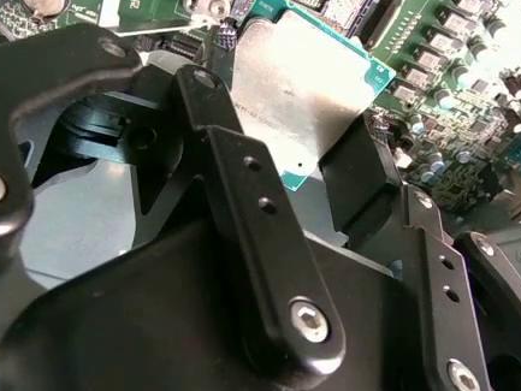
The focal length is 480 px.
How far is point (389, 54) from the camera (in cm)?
24.0
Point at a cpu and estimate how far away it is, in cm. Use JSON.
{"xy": [294, 82], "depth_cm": 14.6}
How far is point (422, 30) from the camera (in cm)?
23.1
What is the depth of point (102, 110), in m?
0.111
